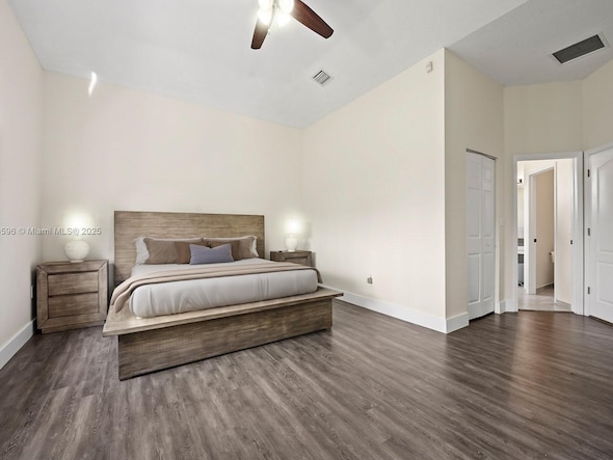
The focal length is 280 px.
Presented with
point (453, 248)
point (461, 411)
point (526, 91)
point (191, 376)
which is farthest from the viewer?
point (526, 91)

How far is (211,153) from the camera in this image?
4.51 metres

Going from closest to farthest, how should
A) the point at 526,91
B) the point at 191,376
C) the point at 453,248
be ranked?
the point at 191,376
the point at 453,248
the point at 526,91

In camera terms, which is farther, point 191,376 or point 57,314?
point 57,314

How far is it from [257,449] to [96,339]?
2.37 m

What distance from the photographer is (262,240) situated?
4.88 meters

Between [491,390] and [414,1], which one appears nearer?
[491,390]

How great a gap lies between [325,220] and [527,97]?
131 inches

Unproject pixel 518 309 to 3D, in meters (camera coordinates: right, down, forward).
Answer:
(3.02, 1.14, 4.03)

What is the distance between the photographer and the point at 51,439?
1.42 meters

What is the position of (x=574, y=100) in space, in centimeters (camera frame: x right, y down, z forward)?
(351, -171, 376)

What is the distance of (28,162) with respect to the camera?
9.43 ft

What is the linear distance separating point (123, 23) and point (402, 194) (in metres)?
3.54

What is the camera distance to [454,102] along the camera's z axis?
3192 millimetres

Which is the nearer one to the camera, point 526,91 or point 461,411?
point 461,411

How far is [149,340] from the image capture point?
2.12m

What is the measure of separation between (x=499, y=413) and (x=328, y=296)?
164cm

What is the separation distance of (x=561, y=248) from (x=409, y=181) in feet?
9.84

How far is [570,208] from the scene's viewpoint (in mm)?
4004

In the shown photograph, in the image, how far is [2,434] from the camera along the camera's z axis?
1445 mm

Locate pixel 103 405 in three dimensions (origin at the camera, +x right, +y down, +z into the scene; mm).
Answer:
(-1284, 1107, 1721)

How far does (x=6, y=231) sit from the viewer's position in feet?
7.68

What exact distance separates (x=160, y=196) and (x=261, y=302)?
2552 millimetres
